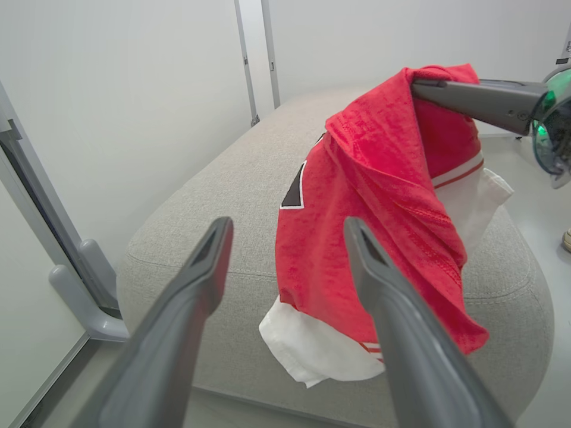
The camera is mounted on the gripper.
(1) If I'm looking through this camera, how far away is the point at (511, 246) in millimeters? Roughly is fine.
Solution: 304 mm
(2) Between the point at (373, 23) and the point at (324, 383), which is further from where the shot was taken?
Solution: the point at (373, 23)
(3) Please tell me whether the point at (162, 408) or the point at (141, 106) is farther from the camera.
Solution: the point at (141, 106)
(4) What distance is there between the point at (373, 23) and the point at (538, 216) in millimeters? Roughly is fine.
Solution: 921 mm
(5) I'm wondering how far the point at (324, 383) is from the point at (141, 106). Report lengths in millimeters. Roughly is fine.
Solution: 739 mm
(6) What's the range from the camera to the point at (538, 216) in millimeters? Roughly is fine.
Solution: 850 mm
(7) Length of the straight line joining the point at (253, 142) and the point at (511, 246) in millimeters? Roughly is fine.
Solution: 502 mm
